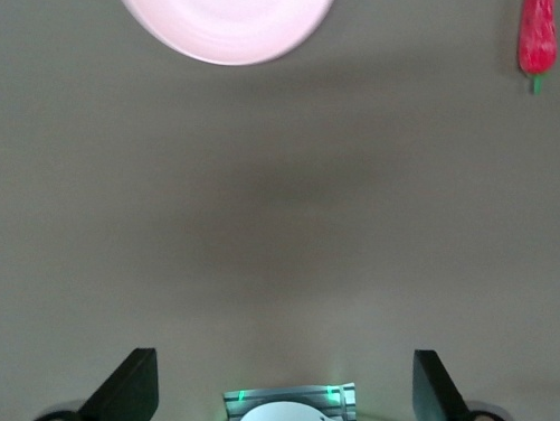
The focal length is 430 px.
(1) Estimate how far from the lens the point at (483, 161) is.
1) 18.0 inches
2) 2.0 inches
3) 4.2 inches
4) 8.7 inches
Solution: 1) 18.0 inches
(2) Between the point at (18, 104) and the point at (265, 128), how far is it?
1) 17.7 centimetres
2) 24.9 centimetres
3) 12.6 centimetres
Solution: 2) 24.9 centimetres
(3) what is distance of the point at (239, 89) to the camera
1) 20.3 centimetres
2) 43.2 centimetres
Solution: 2) 43.2 centimetres
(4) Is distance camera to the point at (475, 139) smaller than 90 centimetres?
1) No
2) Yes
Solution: 2) Yes
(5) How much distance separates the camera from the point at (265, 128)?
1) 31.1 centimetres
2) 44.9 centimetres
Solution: 2) 44.9 centimetres
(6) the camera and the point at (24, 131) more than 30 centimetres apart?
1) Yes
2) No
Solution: 1) Yes
